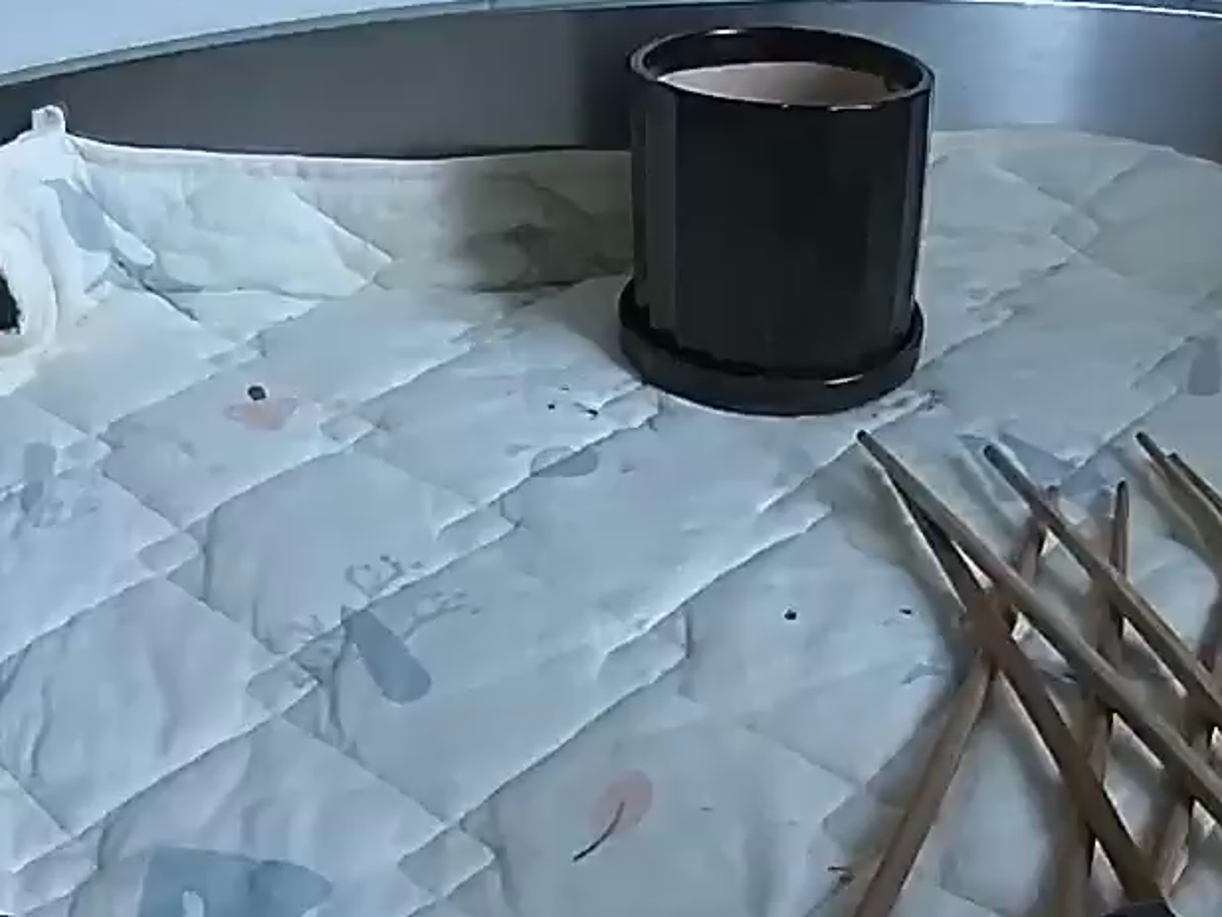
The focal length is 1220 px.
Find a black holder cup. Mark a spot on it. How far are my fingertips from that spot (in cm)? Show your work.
Where the fingertips would meet: pixel (562, 879), depth ≈ 13.1 cm
Black holder cup: pixel (777, 147), depth ≈ 36.2 cm
Forward = object depth - fingertip depth = 36.2 - 13.1 = 23.1 cm
Right of the fingertips ≈ 6.6 cm
Down from the fingertips ≈ -16.4 cm
Distance = sqrt(forward^2 + right^2 + down^2) = sqrt(23.1^2 + 6.6^2 + (-16.4)^2) = 29.1 cm
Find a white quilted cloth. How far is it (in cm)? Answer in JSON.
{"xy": [436, 719], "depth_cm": 30.8}
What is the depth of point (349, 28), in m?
0.45
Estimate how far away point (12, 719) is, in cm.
31.1
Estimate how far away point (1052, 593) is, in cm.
33.4
